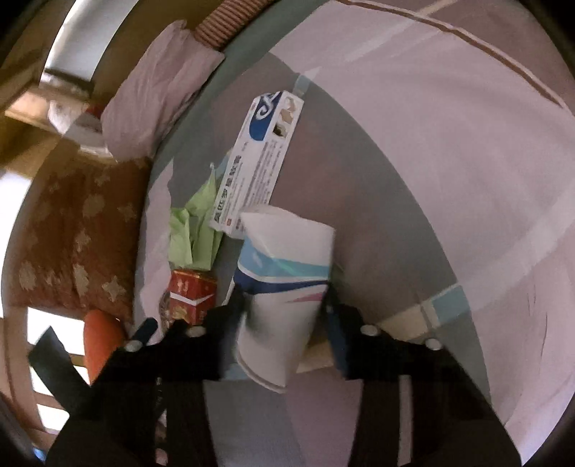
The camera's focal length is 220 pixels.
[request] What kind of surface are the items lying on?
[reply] They are lying on fabric with a pattern of grey and pale pinkish areas.
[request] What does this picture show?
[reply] A dark gripper is at a white and blue item, with a white package, a crumpled green item and a small reddish-brown item nearby on patterned fabric.
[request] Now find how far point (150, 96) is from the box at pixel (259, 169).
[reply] ~60.8 centimetres
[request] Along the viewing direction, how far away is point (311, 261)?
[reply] Close to 10.9 centimetres.
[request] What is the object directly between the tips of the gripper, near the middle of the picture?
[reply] It is a white item with a blue band, possibly a package.
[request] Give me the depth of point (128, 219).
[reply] Close to 42.9 centimetres.
